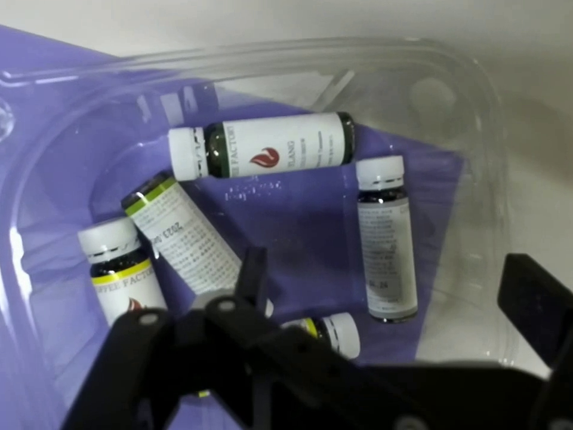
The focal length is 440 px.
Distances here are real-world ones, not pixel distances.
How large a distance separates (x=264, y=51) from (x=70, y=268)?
130 millimetres

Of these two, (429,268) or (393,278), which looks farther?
(429,268)

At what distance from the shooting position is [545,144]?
24.1 cm

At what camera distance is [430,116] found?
22.4 cm

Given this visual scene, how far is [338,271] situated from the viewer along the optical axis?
223 mm

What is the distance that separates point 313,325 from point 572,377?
0.139 metres

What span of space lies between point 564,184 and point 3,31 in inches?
11.29

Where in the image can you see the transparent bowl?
[338, 47]

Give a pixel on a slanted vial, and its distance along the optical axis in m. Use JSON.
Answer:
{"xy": [191, 238], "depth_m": 0.188}

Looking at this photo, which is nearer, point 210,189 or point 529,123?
point 210,189

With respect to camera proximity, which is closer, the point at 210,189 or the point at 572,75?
the point at 210,189

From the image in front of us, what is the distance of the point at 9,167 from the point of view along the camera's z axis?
18.7 cm

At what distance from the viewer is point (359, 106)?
21.5 cm

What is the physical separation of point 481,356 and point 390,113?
5.95 inches

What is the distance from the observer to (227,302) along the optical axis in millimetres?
117

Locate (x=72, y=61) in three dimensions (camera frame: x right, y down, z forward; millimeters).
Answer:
(-89, -64, 187)

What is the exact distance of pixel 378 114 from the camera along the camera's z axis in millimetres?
218

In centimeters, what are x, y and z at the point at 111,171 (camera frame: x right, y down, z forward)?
(-7.6, -1.9, 19.5)

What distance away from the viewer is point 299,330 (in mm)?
98
